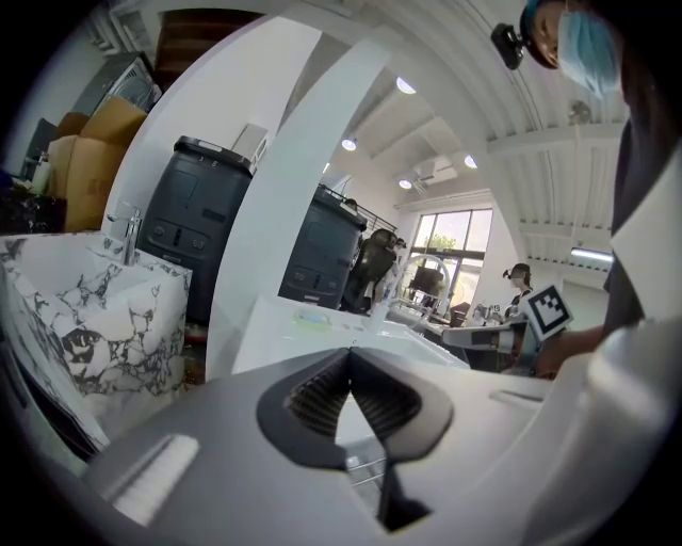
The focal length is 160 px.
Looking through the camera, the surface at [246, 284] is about forty-nine centimetres away.
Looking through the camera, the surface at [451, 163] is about four hundred thirteen centimetres away.
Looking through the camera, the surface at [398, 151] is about four hundred seventy-four centimetres away.
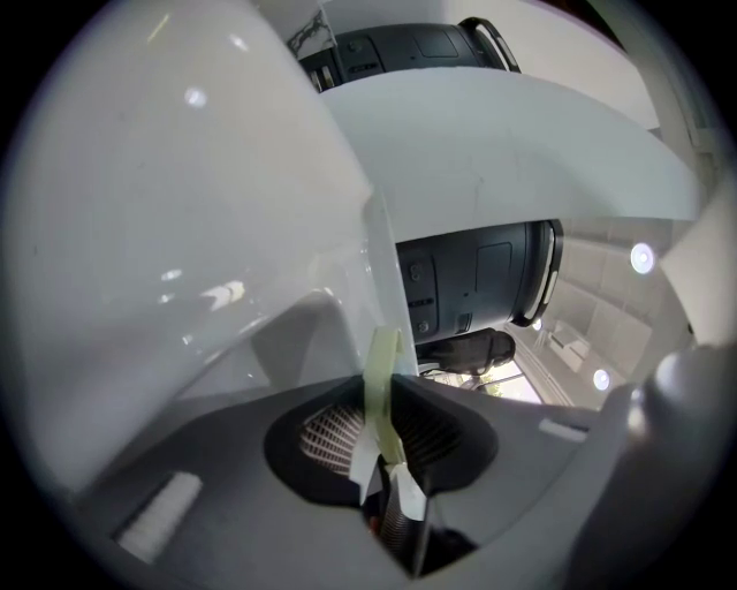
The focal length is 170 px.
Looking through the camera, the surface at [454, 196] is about sixteen centimetres away.
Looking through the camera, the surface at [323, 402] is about seven centimetres away.
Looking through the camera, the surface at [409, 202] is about seventeen centimetres away.
